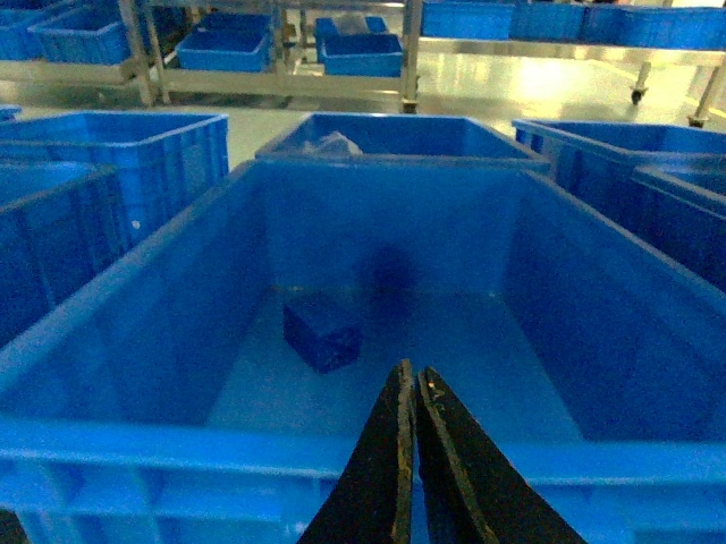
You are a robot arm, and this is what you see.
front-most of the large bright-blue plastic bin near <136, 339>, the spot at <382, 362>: The large bright-blue plastic bin near <136, 339>
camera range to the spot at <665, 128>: 95 cm
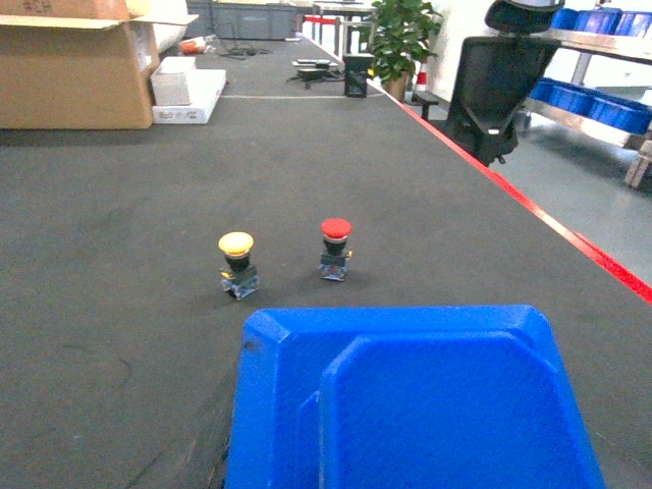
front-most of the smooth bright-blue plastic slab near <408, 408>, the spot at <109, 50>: The smooth bright-blue plastic slab near <408, 408>
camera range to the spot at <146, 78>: 104 cm
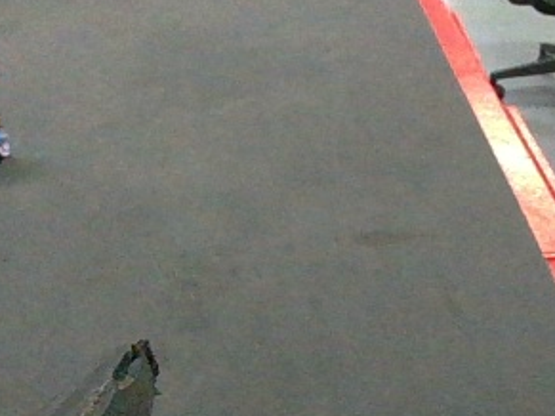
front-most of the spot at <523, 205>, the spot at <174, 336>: The spot at <174, 336>
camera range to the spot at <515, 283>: 45 cm
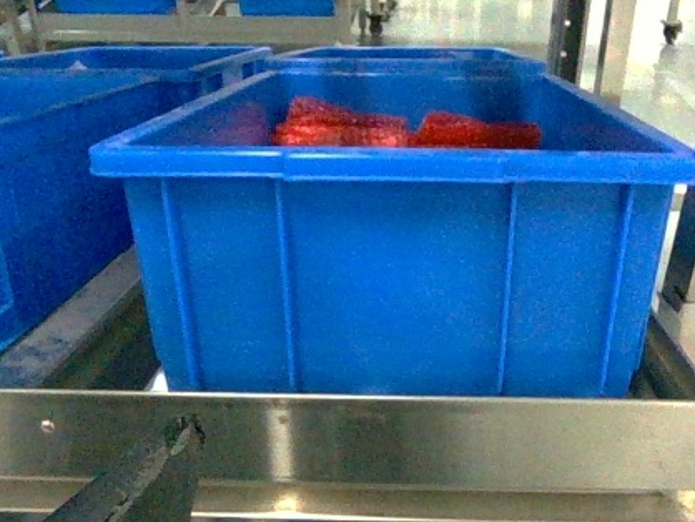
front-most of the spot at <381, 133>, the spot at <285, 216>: The spot at <285, 216>
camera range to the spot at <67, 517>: 8 cm
